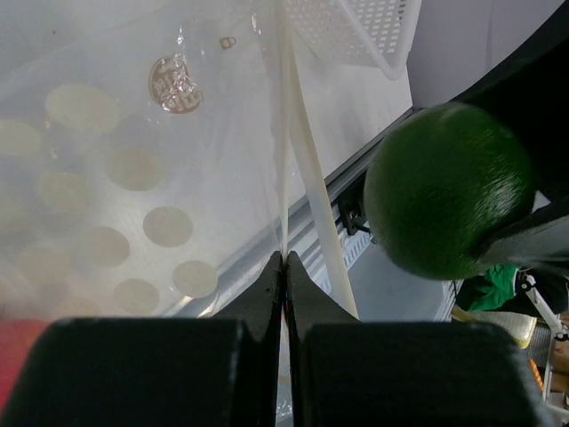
The range from the camera to the spot at <465, 160> is 11.9 cm.
The estimated depth of the spot at <290, 191> from the camera is 43.6 cm.
Of the spot at <204, 27> and the spot at <73, 245>, the one farther from the camera is the spot at <204, 27>.
The estimated depth of the spot at <365, 295> from the camera is 60.3 cm.
From where the picture was taken, the spot at <256, 269> is about 40.2 cm away.
The distance between the lens and the spot at <484, 279> is 136.4 cm.
